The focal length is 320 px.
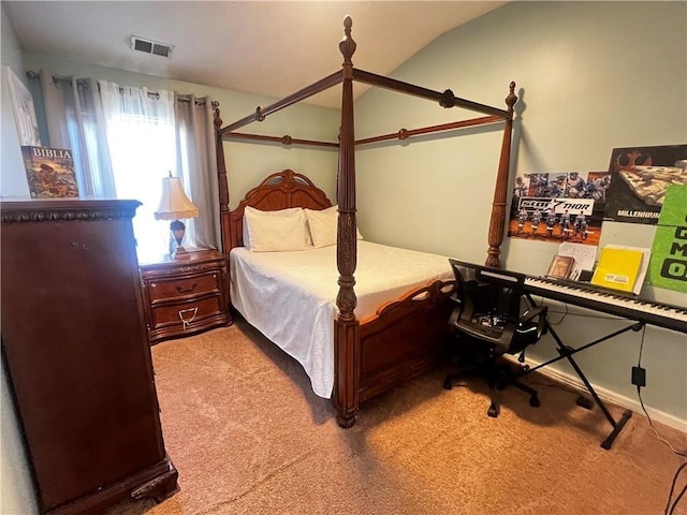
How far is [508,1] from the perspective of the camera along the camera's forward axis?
2264mm

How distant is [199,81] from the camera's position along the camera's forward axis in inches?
113

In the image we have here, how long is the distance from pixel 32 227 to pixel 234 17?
2.00 meters

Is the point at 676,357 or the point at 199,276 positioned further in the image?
the point at 199,276

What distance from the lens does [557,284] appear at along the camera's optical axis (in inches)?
76.0

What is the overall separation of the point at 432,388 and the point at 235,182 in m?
2.65

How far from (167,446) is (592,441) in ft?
7.29

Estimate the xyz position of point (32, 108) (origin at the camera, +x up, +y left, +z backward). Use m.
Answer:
(0.96, 2.00, -2.04)

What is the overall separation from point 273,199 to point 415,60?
1934 mm

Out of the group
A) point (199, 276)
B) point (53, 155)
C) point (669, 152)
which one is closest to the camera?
point (53, 155)

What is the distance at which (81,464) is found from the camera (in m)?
1.16

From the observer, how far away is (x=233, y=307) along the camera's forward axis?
3.20 m

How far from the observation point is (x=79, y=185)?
2408 millimetres

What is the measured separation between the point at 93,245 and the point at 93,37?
2.01 meters

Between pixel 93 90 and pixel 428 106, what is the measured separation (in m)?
2.70

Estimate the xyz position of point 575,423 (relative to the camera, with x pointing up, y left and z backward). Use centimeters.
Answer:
(-95, -133, -182)

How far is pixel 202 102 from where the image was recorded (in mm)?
2885

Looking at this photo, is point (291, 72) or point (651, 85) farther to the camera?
point (291, 72)

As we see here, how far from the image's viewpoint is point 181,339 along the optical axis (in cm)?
275

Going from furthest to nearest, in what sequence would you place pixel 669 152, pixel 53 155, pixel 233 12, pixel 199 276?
pixel 199 276 > pixel 233 12 > pixel 669 152 > pixel 53 155

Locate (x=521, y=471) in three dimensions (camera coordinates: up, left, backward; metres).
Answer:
(-1.01, -0.84, -1.50)

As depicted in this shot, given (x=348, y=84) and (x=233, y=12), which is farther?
(x=233, y=12)

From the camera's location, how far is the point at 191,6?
6.72ft
